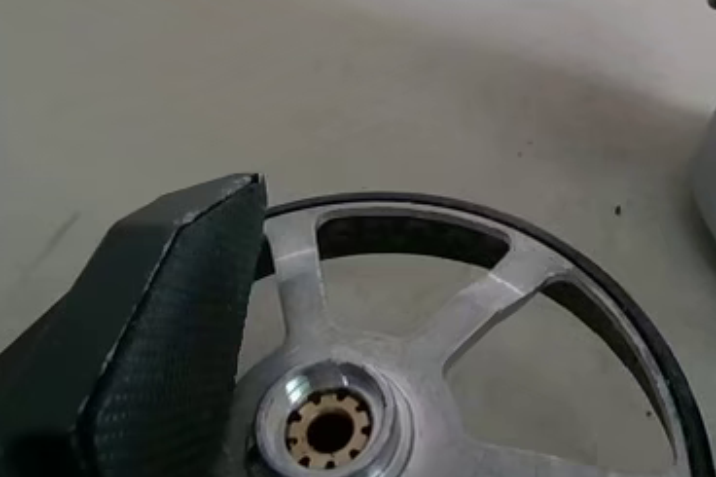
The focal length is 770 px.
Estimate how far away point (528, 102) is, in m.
0.213
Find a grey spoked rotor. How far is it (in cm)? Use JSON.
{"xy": [347, 456], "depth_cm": 8.5}
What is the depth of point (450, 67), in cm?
21.9
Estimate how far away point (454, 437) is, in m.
0.089
